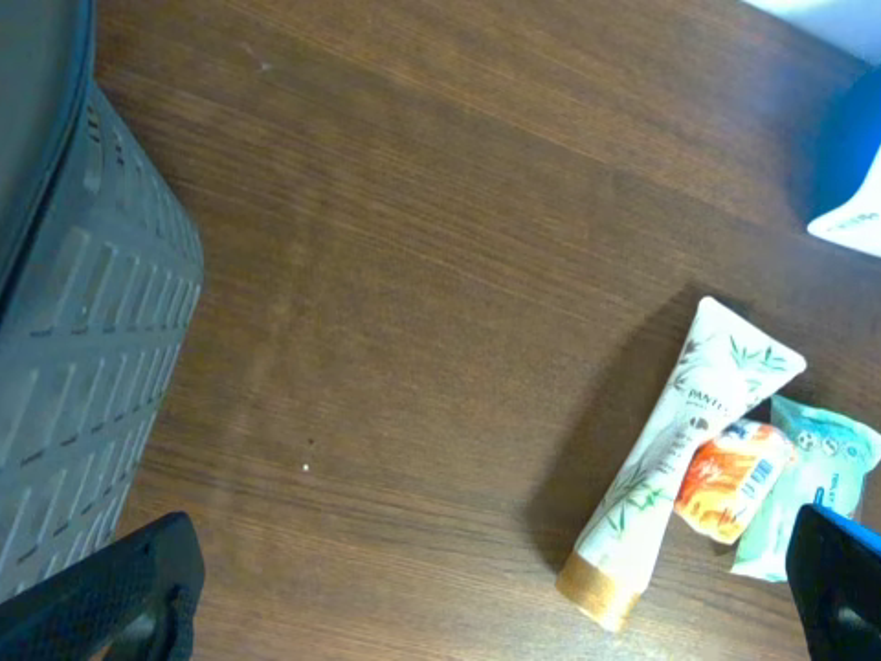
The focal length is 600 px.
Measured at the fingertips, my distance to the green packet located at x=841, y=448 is 36.4 cm.
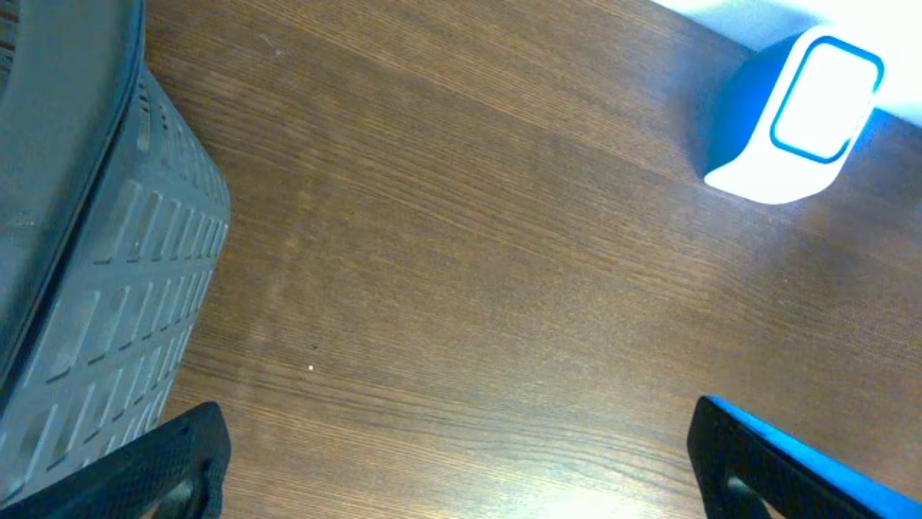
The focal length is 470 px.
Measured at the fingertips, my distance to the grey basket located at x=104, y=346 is 14.5 cm.
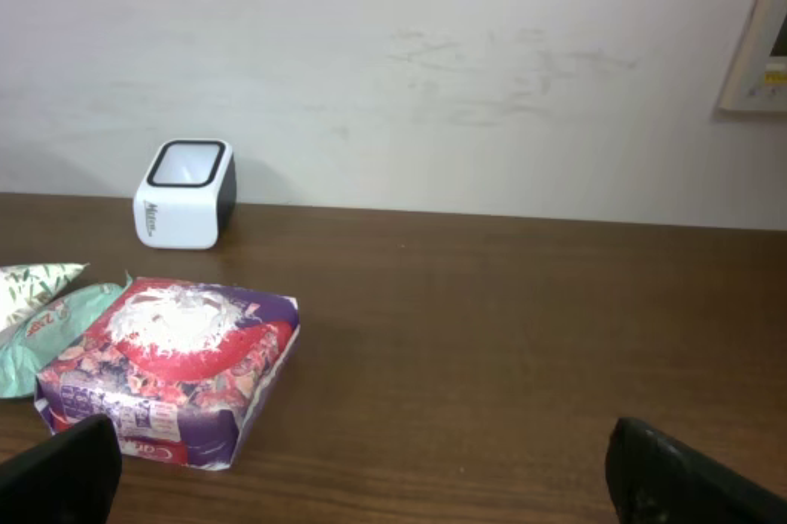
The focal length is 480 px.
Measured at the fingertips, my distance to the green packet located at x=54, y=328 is 32.0 cm.
